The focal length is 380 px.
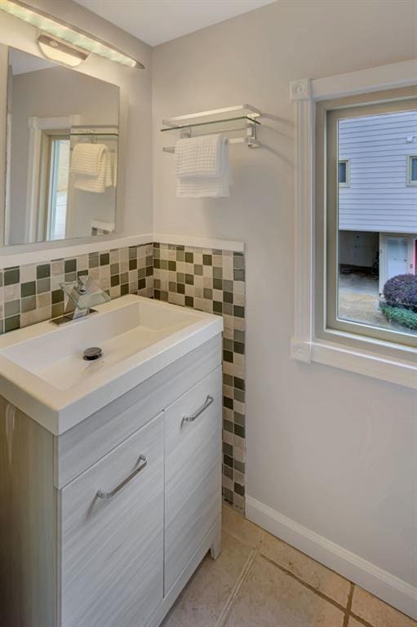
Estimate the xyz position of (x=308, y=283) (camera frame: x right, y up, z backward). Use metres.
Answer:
(0.38, 0.11, -1.43)

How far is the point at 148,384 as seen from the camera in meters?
1.10

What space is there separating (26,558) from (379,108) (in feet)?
5.66

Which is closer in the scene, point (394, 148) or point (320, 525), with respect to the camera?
point (394, 148)

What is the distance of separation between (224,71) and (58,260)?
1009 millimetres

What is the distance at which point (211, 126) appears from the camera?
1.61m

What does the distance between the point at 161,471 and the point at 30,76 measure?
137cm

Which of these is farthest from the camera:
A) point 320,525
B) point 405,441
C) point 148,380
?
point 320,525

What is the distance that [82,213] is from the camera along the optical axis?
4.99 feet

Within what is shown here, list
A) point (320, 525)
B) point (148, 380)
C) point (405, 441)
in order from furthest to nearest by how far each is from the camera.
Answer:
point (320, 525)
point (405, 441)
point (148, 380)

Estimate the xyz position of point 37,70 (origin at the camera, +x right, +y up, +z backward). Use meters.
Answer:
(-0.58, 0.82, -1.28)

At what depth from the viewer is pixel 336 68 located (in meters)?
1.26

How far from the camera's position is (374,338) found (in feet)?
4.50

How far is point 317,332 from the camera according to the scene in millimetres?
1478

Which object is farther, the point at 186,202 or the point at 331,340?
the point at 186,202

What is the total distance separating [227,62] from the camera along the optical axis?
1515 mm

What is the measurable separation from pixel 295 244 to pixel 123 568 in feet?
3.92

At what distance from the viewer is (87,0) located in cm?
138

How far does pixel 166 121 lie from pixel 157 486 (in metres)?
1.41

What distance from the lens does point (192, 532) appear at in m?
1.41

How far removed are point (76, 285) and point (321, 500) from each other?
4.30 feet

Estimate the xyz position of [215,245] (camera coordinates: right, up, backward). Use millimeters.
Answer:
(32, 301, -1673)

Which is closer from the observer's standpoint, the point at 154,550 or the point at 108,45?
the point at 154,550
